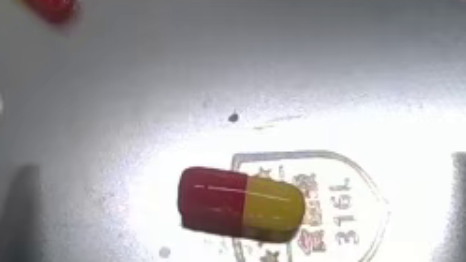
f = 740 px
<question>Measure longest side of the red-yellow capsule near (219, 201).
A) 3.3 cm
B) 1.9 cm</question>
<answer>B</answer>
